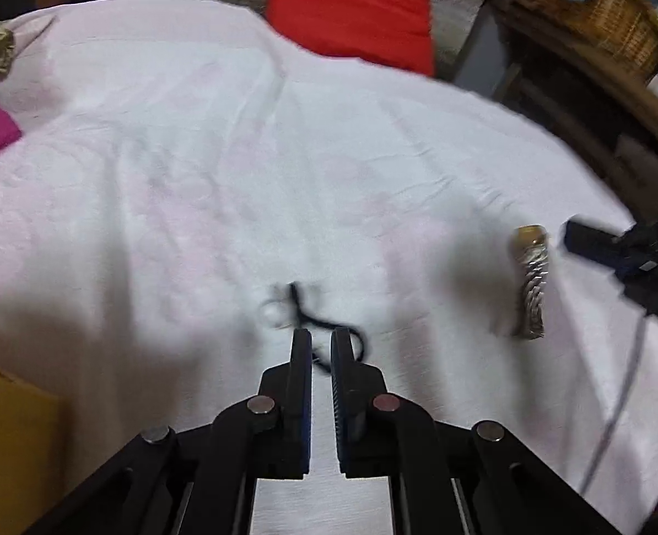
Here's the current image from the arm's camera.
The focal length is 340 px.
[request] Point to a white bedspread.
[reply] (x=206, y=149)
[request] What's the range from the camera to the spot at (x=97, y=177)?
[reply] roughly 0.200 m
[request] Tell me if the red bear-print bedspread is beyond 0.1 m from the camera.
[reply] I can't find the red bear-print bedspread in this picture.
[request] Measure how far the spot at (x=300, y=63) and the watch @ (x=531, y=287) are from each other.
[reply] roughly 0.421 m
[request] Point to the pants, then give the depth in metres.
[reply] No pants in view, so I can't say.
